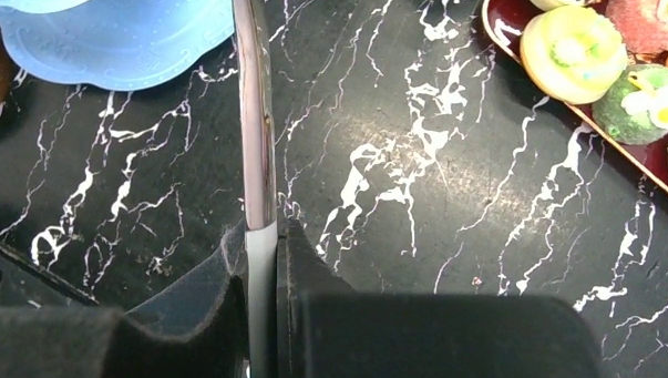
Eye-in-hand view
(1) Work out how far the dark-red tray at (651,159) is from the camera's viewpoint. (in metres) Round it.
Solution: 0.36
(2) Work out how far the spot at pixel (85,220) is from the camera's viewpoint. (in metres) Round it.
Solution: 0.38
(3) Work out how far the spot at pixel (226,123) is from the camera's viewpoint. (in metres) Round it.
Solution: 0.38
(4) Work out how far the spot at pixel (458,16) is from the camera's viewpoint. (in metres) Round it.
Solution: 0.37
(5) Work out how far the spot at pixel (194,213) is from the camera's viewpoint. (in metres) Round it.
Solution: 0.38
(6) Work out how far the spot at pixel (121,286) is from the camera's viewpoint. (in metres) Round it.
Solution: 0.38
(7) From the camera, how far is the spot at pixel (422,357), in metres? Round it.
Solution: 0.03
